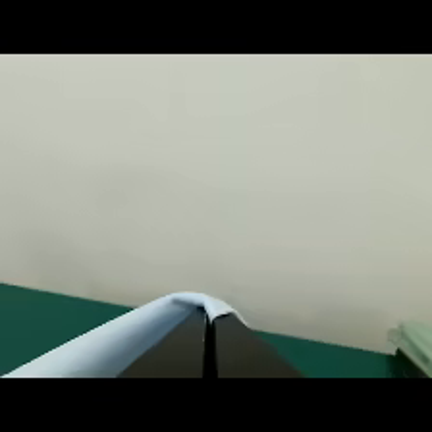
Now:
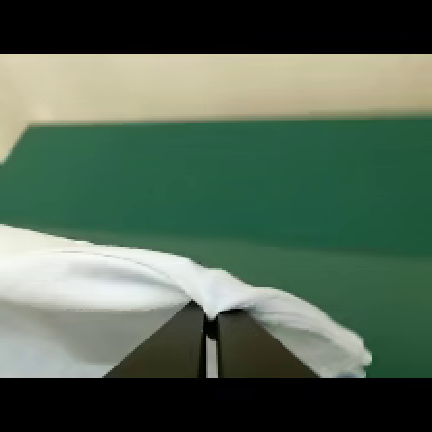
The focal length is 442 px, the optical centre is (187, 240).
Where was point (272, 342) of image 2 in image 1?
on the gripper
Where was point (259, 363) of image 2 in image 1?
on the gripper
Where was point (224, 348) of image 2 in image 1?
on the gripper
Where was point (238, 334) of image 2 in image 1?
on the gripper
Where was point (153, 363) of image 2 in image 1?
on the gripper
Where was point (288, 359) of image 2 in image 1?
on the gripper
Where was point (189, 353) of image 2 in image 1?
on the gripper
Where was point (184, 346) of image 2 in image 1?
on the gripper
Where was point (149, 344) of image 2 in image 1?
on the gripper
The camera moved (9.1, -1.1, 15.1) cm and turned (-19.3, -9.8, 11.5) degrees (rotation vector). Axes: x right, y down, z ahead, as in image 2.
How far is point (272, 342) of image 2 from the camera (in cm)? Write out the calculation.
In image 1: it moves with the camera, so can't triangulate
Depth ≈ 12.1 cm
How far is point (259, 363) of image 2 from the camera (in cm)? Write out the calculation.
In image 1: it moves with the camera, so can't triangulate
Depth ≈ 10.9 cm
